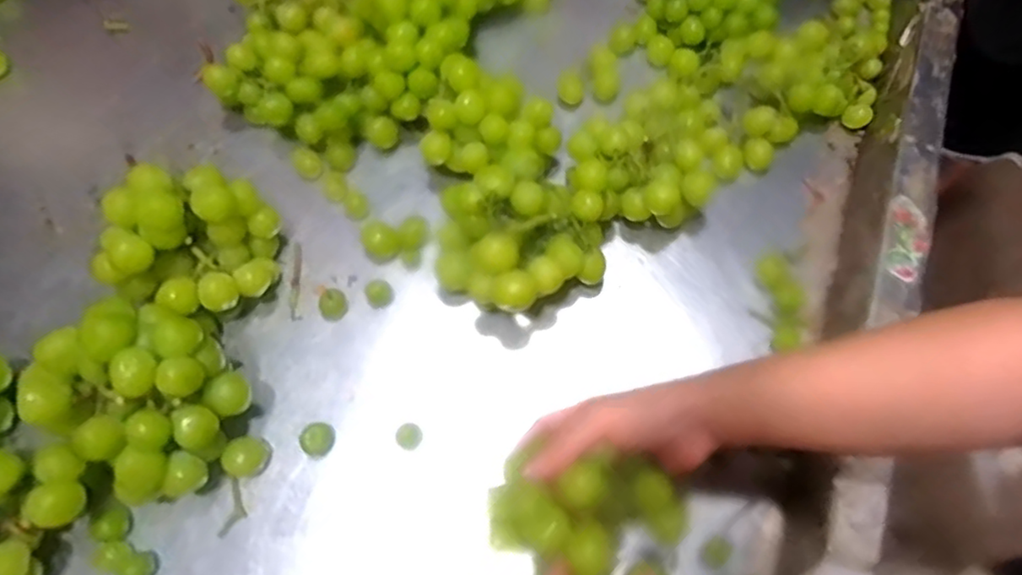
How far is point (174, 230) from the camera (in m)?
0.43
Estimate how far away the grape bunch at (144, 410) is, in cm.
43.4
